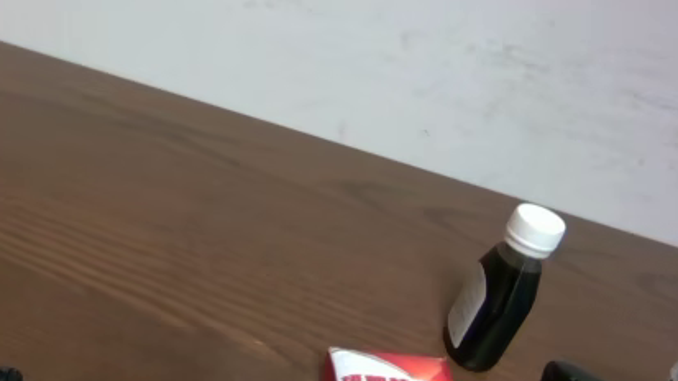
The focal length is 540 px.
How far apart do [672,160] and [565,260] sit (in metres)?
0.157

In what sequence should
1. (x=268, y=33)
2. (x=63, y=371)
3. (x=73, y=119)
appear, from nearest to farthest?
1. (x=63, y=371)
2. (x=73, y=119)
3. (x=268, y=33)

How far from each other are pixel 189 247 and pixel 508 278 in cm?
22.1

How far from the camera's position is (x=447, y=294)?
1.413 feet

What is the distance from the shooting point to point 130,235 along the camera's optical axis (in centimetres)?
38.3

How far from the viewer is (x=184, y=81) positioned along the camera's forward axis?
616mm

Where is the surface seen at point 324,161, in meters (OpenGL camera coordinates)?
(-0.018, 0.030, -0.573)

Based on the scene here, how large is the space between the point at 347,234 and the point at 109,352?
9.10 inches

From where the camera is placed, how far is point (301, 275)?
0.400 m

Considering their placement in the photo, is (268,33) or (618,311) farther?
(268,33)

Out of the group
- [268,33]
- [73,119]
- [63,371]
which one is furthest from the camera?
[268,33]

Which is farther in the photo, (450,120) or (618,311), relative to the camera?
(450,120)

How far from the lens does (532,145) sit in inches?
23.16

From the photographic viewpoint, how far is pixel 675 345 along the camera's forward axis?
0.456 m

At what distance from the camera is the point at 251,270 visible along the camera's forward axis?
0.389m

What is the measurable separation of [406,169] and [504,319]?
286mm

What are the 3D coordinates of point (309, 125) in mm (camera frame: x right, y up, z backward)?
(-36, 74, -617)

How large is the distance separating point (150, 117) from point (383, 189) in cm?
26.0

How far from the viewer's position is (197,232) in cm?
40.8

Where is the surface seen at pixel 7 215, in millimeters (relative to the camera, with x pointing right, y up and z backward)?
(-243, -18, -362)

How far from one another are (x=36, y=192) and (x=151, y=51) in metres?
0.270

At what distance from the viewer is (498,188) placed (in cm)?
61.4

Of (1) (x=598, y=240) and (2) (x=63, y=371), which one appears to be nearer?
(2) (x=63, y=371)
